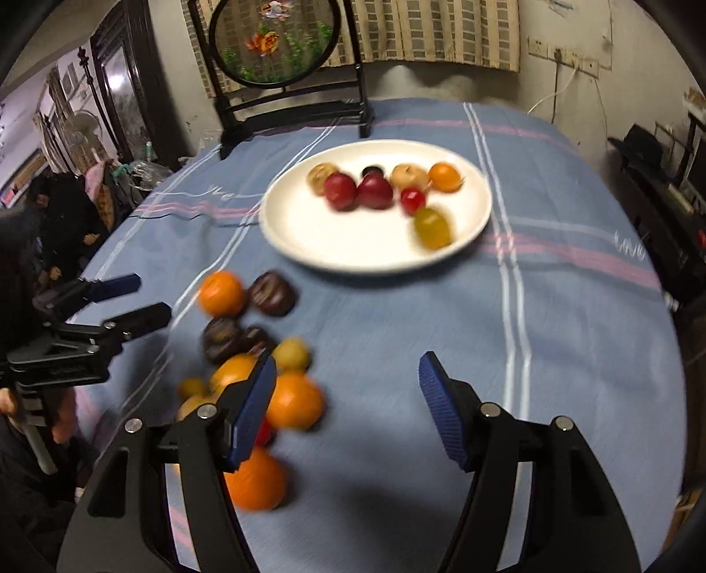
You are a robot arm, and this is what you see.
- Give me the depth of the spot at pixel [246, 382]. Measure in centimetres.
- Around 9 centimetres.
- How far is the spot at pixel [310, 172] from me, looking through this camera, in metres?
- Somewhere near 0.32 metres.
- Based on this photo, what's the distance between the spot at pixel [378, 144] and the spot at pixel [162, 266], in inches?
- 14 inches
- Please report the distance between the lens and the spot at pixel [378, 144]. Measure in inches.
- Its depth is about 14 inches.
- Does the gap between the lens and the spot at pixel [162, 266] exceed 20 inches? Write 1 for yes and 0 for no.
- 0
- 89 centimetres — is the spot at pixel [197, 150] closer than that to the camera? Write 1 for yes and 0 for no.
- 0
